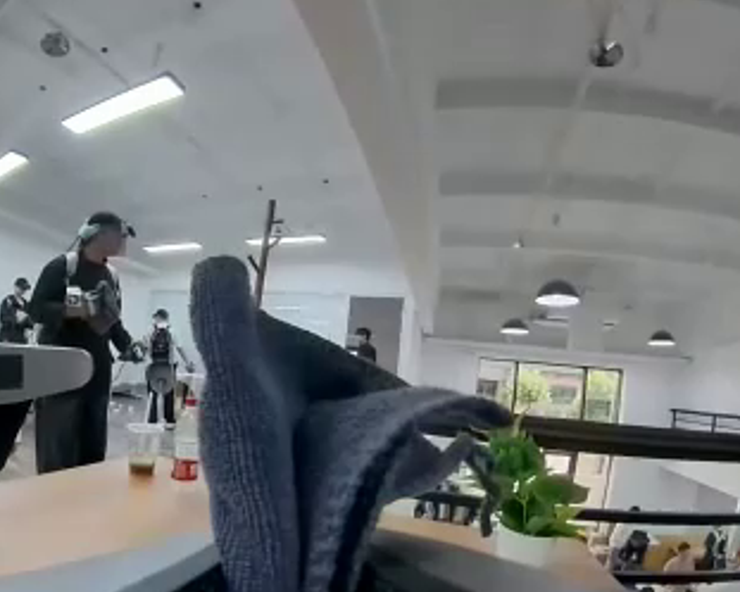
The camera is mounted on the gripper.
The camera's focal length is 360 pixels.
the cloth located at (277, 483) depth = 0.07 meters
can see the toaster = No
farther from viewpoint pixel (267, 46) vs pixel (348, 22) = Pixel (267, 46)
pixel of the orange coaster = Not in the image
